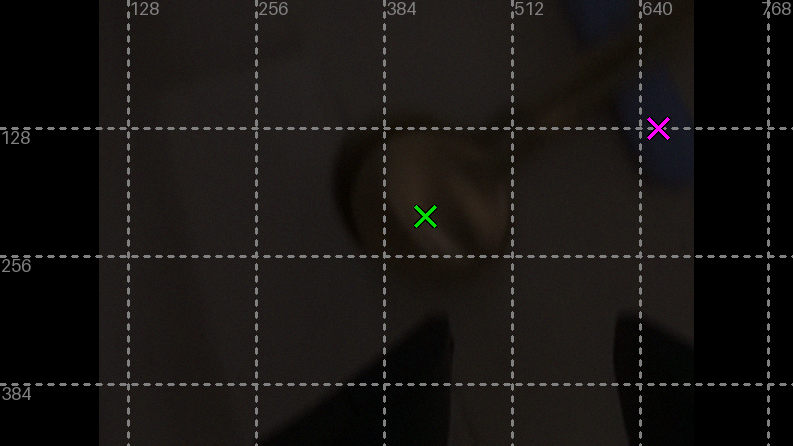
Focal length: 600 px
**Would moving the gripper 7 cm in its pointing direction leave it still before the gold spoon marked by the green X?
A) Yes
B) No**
B

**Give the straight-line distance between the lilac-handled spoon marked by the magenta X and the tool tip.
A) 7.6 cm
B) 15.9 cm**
A

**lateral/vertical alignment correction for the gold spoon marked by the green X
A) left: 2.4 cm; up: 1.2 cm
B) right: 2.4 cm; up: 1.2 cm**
A

